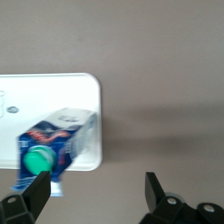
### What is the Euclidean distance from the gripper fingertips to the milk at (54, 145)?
9.0 cm.

